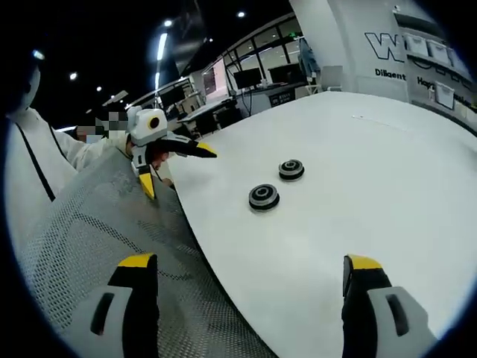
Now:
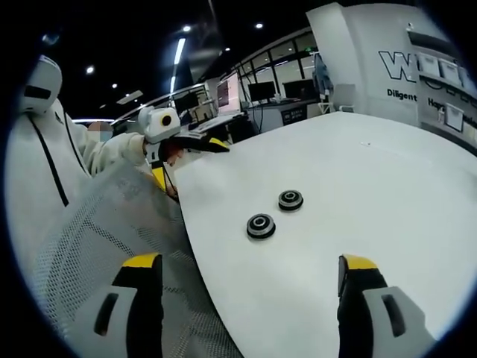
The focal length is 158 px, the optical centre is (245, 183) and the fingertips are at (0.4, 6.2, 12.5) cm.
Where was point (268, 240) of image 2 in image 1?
[272, 211]
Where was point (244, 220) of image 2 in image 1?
[245, 192]
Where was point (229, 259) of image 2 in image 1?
[232, 234]
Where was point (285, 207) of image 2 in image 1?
[286, 176]
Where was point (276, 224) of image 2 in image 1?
[280, 193]
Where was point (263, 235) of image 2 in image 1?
[267, 206]
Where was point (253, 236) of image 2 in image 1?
[255, 207]
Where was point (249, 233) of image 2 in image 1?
[251, 205]
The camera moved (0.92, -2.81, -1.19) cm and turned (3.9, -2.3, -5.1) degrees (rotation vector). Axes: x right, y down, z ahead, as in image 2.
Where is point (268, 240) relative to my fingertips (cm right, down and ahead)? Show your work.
Same point in image 1: (272, 211)
Lens distortion: too large to triangulate
Estimated depth ≈ 22.4 cm
Right of the camera ≈ 3.4 cm
Down from the camera ≈ 8.5 cm
From the fingertips = (right, down, depth) − fingertips = (3.4, 8.5, 22.4) − (0.4, 6.2, 12.5) = (3.0, 2.3, 9.9) cm
If I closed now, would that point be between the fingertips? no
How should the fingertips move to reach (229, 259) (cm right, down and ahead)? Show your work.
Same point in image 1: (232, 234)
Lens distortion: too large to triangulate
Estimated depth ≈ 21.1 cm
Right of the camera ≈ -2.4 cm
Down from the camera ≈ 11.0 cm
From the fingertips = (right, down, depth) − fingertips = (-2.4, 11.0, 21.1) − (0.4, 6.2, 12.5) = (-2.8, 4.8, 8.6) cm
If I closed now, would that point be between the fingertips? no
